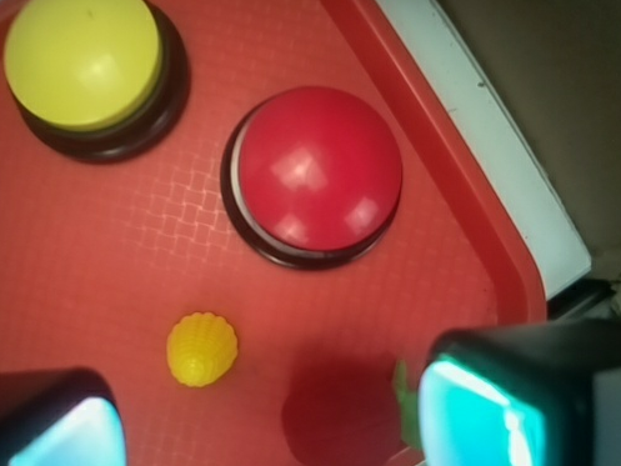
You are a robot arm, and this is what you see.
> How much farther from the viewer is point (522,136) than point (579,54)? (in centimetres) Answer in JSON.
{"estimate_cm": 5.4}
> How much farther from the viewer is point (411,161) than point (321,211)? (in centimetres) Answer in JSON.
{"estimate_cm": 4.7}
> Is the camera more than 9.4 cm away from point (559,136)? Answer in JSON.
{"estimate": true}
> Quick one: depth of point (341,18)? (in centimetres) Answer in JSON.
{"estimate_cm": 21.6}
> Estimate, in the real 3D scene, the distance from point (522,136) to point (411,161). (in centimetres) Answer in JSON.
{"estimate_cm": 6.7}
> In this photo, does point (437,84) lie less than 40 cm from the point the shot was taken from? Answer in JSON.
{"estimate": true}
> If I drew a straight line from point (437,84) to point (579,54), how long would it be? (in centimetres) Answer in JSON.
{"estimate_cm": 6.9}
